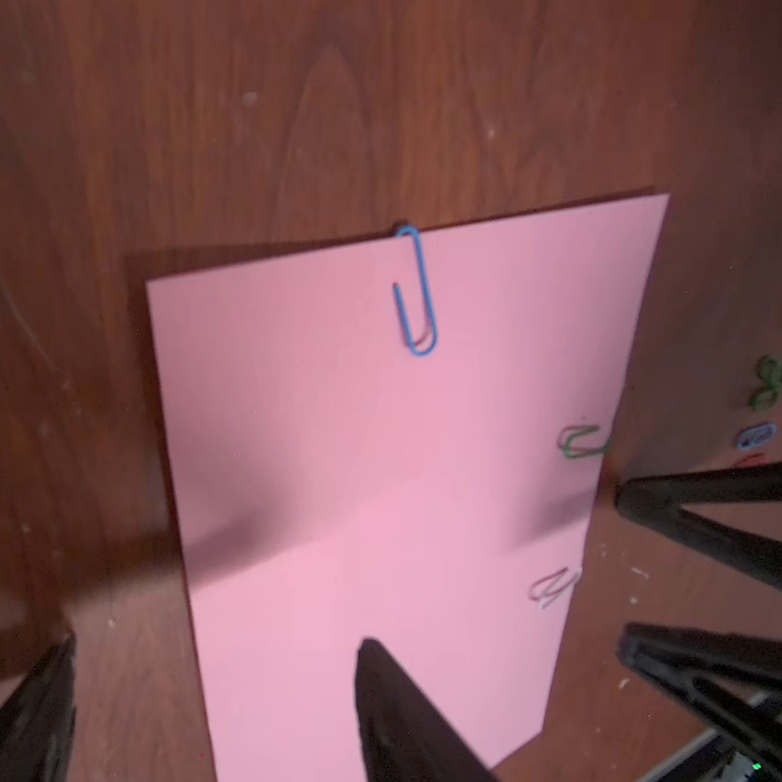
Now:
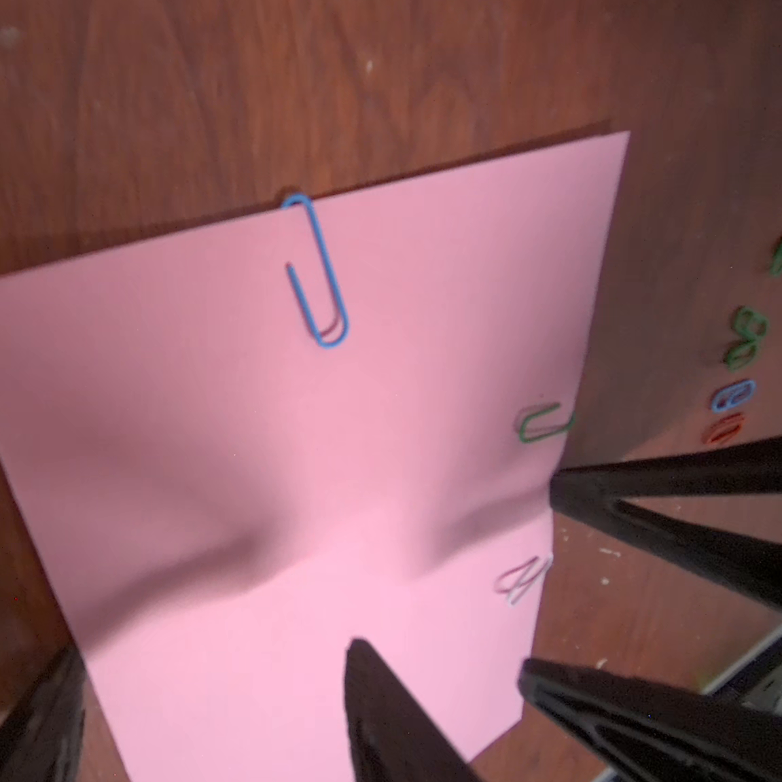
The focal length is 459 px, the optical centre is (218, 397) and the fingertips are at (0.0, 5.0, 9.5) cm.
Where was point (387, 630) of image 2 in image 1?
[427, 625]
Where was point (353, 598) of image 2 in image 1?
[410, 586]
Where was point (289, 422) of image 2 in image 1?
[380, 417]
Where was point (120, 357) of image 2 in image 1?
[266, 346]
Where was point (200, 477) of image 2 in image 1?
[310, 454]
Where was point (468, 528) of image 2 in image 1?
[513, 534]
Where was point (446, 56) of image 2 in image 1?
[548, 129]
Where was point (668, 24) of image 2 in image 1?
[718, 113]
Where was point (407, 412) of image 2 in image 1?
[474, 420]
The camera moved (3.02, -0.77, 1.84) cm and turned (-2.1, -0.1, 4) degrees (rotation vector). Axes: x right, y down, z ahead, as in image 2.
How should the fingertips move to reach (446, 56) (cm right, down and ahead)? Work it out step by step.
In image 1: (548, 129)
Lens distortion: small
With the camera's turn undone = (548, 129) rotated by (2.1, 0.1, -4) degrees = (536, 82)
Shift in x = 536 - 446 = 90 px
Pixels from centre = 536 - 218 = 318 px
Depth = (focal length × move right - pixels from centre × move ahead) / shift = (459 × 3.02 - 318 × 1.84) / 90 = (1386.18 - 585.12) / 90 = 801.06 / 90 = 8.9 cm
Right of the camera ≈ 4.4 cm
Down from the camera ≈ -6.2 cm
Offset = (right, down, depth) - fingertips = (4.4, -6.2, 8.9) - (0.0, 5.0, 9.5) = (4.4, -11.2, -0.6) cm
Would the fingertips close on that exact spot? no
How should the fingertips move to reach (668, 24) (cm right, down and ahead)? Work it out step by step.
In image 1: (718, 113)
Lens distortion: small
With the camera's turn undone = (718, 113) rotated by (2.1, 0.1, -4) degrees = (710, 53)
Shift in x = 710 - 668 = 42 px
Pixels from centre = 710 - 218 = 492 px
Depth = (focal length × move right - pixels from centre × move ahead) / shift = (459 × 3.02 - 492 × 1.84) / 42 = (1386.18 - 905.28) / 42 = 480.9 / 42 = 11.4 cm
Right of the camera ≈ 11.2 cm
Down from the camera ≈ -8.7 cm
Offset = (right, down, depth) - fingertips = (11.2, -8.7, 11.4) - (0.0, 5.0, 9.5) = (11.2, -13.7, 1.9) cm
Would the fingertips close on that exact spot? no
